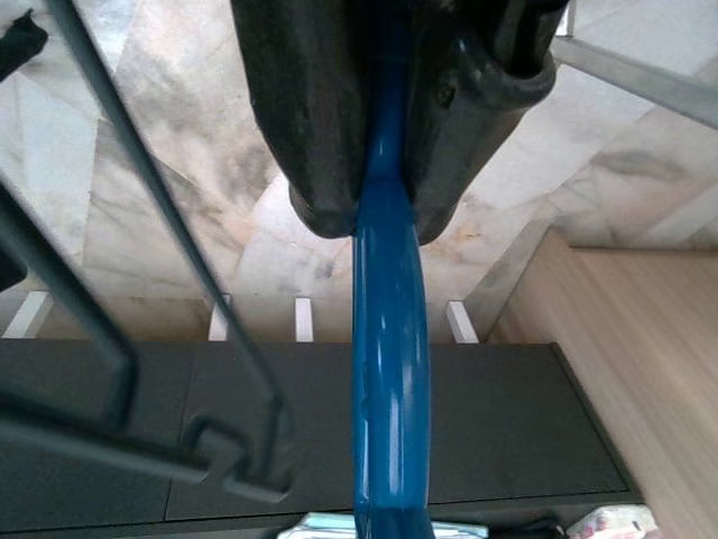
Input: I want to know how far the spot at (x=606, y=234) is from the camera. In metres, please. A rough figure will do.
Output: around 1.09 m
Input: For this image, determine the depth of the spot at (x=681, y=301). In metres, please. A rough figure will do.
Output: around 0.92 m
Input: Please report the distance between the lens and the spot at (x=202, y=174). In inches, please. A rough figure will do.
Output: around 35 in
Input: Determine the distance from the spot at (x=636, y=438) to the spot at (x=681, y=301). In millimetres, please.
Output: around 316 mm
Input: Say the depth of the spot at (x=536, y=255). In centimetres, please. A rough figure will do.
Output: around 108 cm
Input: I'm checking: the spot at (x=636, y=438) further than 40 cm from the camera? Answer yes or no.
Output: yes
